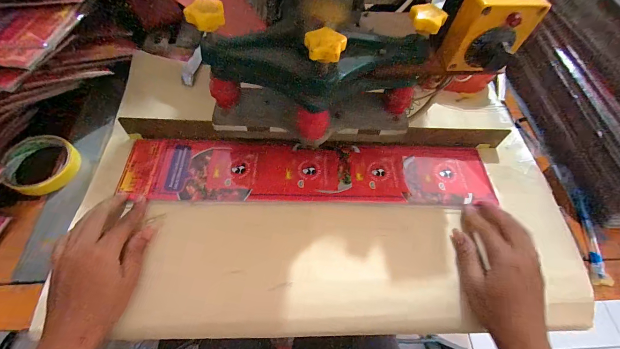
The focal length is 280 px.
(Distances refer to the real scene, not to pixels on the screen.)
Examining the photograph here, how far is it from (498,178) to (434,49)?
271 mm

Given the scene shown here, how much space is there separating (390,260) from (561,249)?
250mm

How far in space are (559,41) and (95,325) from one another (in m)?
0.768

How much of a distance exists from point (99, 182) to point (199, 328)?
0.261 meters

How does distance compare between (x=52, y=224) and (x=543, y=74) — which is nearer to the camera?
(x=52, y=224)

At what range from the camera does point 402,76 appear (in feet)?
1.162

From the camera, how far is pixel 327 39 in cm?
24.5

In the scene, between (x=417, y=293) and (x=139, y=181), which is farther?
(x=139, y=181)

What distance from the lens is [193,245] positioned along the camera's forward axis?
14.17 inches

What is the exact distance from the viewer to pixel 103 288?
1.008 feet

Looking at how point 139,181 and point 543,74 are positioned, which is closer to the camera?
point 139,181

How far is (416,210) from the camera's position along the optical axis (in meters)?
0.406

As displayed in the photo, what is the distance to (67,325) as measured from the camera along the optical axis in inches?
11.38

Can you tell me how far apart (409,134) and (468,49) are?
6.85 inches

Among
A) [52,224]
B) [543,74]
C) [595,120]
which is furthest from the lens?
[543,74]

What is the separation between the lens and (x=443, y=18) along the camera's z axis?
286 millimetres

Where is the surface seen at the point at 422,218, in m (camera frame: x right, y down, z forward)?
(0.160, 0.062, 0.402)

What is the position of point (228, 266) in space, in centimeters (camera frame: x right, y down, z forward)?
(-10.3, 11.6, 35.5)

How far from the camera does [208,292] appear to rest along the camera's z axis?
1.113 feet

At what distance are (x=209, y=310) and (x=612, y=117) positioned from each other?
59.9 cm

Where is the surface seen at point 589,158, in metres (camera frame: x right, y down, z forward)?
(0.419, -0.024, 0.423)

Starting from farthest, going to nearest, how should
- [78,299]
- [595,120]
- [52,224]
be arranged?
[595,120] > [52,224] > [78,299]

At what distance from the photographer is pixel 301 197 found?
407 millimetres
